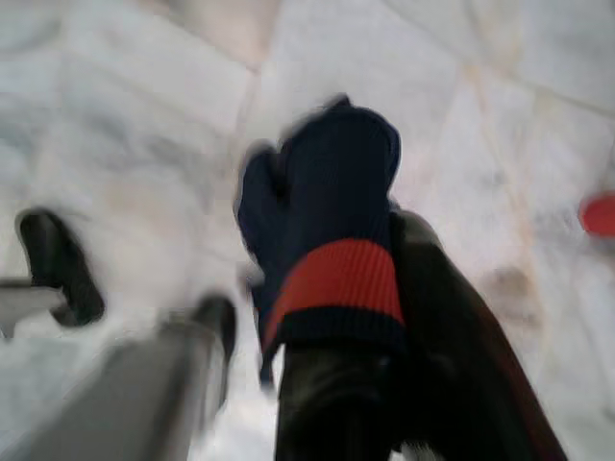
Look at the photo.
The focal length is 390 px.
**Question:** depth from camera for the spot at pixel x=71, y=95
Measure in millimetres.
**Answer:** Roughly 612 mm from the viewpoint.

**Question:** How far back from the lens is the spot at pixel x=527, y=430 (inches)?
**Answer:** Somewhere near 3.3 in.

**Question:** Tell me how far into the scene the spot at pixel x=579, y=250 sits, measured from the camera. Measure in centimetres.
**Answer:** I'd say 73.1 cm.

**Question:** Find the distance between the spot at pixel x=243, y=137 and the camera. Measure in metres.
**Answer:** Maybe 0.641 m.

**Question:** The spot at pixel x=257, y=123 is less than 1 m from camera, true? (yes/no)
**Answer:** Yes

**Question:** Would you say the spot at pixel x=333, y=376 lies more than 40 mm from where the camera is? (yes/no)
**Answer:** Yes

